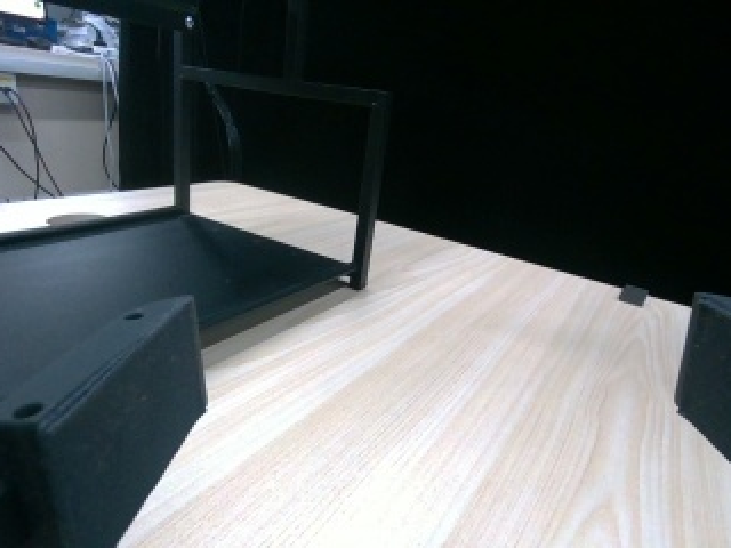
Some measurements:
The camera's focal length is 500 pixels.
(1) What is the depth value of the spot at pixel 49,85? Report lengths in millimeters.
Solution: 1505
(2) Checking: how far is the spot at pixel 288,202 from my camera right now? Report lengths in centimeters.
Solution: 56.5
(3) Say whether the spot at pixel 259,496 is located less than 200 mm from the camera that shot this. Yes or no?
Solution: yes
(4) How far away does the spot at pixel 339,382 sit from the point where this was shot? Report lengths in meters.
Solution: 0.238
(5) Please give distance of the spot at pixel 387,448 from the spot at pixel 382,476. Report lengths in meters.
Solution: 0.015
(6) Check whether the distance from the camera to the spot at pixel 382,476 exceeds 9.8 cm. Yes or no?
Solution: yes
